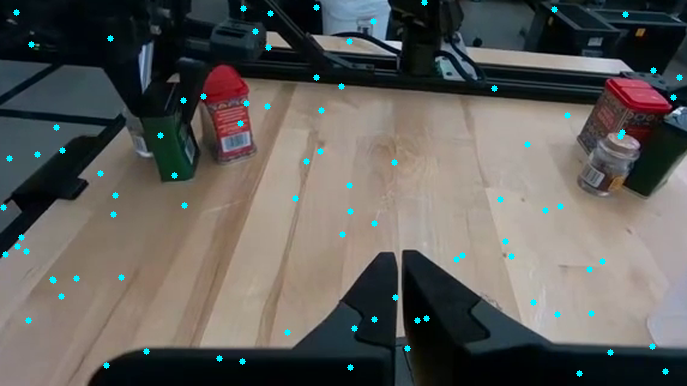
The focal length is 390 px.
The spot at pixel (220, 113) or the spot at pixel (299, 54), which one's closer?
the spot at pixel (220, 113)

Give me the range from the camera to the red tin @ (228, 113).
around 38.8 centimeters

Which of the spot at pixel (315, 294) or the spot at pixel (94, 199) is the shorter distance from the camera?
the spot at pixel (315, 294)

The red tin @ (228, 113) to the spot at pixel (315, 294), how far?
around 20.0 centimeters

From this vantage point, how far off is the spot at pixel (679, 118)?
around 37.0 centimeters

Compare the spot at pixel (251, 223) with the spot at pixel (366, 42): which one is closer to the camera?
the spot at pixel (251, 223)

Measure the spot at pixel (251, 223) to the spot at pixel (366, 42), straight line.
around 46.7 centimeters

